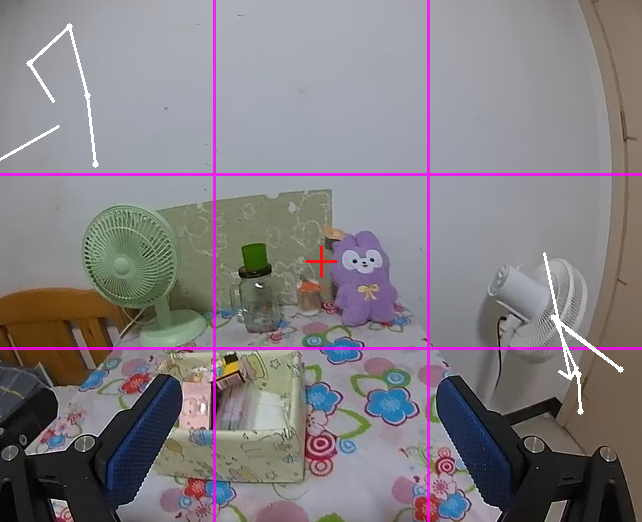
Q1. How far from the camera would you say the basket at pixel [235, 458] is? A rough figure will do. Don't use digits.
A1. two hundred sixty-four millimetres

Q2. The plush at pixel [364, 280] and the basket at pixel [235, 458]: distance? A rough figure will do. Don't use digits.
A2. four hundred sixty-three millimetres

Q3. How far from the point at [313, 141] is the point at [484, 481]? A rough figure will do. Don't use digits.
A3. seven hundred twenty millimetres

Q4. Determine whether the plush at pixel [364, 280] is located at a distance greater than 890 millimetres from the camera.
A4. no

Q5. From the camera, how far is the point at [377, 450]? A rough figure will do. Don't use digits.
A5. three hundred twenty-nine millimetres

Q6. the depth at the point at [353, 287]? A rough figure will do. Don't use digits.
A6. six hundred fifty-six millimetres

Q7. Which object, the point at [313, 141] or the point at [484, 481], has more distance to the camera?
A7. the point at [313, 141]

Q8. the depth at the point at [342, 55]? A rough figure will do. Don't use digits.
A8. six hundred thirty-four millimetres

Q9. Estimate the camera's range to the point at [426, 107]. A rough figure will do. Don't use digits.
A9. six hundred eighty-four millimetres

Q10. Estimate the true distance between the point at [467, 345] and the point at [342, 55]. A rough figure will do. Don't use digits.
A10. nine hundred three millimetres

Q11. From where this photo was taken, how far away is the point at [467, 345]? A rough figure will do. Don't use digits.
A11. eight hundred seventy-nine millimetres

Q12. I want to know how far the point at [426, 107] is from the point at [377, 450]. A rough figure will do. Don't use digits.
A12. seven hundred forty-six millimetres

